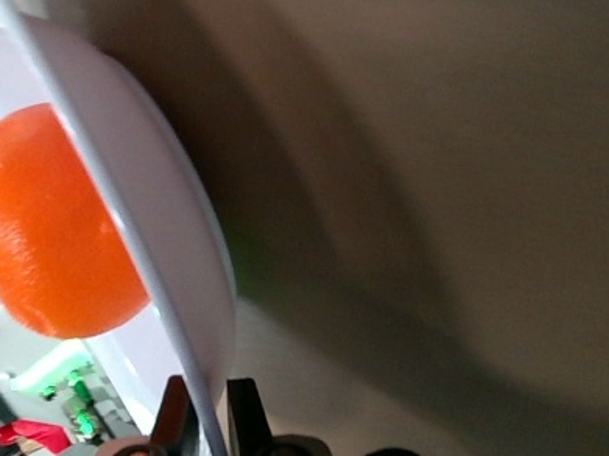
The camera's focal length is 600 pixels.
Please tell me the depth of the plate at pixel (147, 203) as seen from the camera. Give it in mm.
=> approximately 119 millimetres
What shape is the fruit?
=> The fruit is round.
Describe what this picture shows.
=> A dark gripper is at the rim of a white dish holding an orange fruit, with a shadowed brownish surface beside it and some green and red things in the background.
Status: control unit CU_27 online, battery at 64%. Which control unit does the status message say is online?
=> The control unit online is CU_27.
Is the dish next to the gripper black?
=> No, it's white.
The plate at pixel (147, 203) is how far from the orange at pixel (38, 223) (mm)?
=> approximately 47 millimetres
